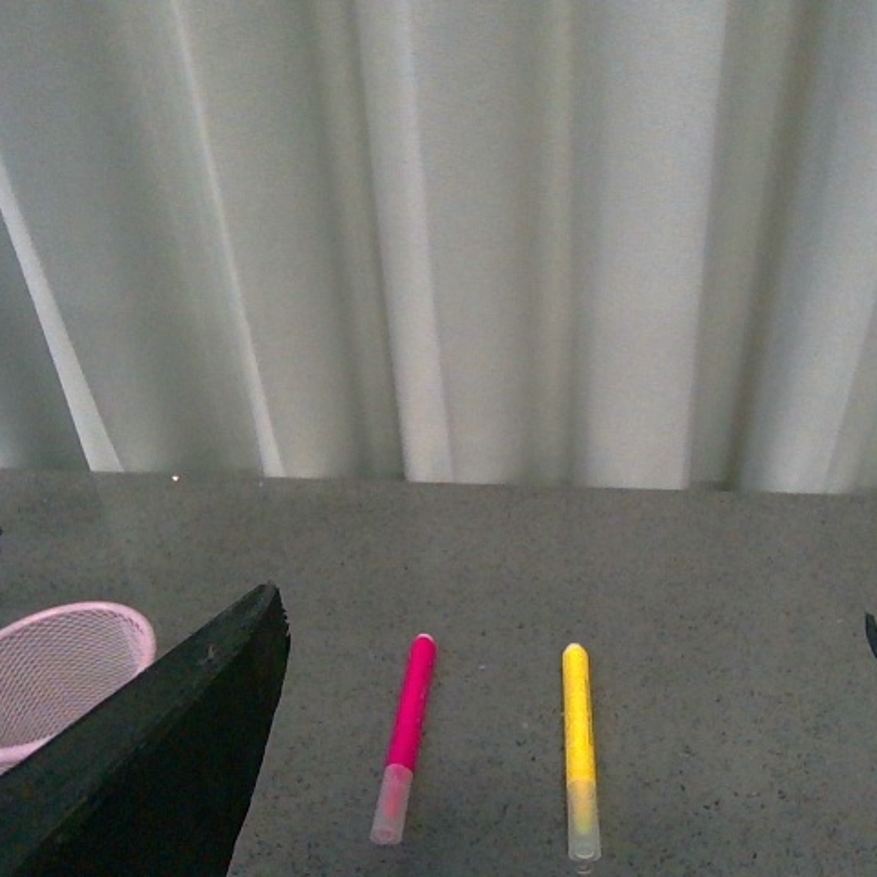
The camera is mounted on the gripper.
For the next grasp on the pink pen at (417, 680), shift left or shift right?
left
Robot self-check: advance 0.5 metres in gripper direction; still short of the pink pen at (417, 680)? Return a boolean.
false
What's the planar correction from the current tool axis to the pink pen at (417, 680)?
0.067 metres to the left, then 0.274 metres down
